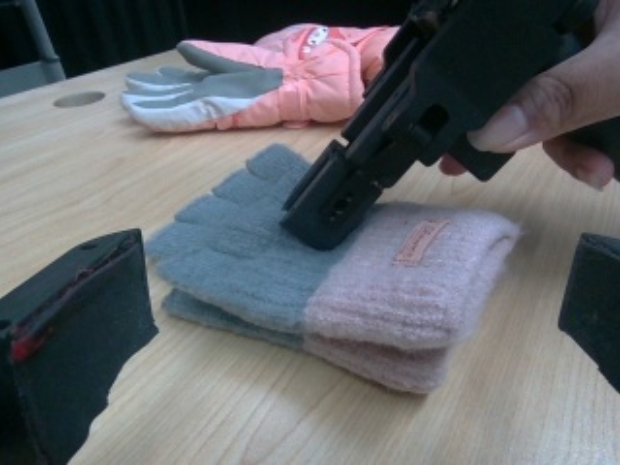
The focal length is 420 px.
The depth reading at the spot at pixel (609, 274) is three inches.
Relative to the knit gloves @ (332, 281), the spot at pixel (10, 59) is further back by fifty-one inches.
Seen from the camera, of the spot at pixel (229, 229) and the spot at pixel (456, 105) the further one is the spot at pixel (229, 229).
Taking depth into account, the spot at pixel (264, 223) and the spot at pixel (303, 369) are three inches apart.
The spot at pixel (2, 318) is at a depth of two inches.
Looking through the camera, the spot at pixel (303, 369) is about six inches away.
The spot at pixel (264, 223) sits eight inches from the camera.
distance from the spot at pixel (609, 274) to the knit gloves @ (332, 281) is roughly four inches
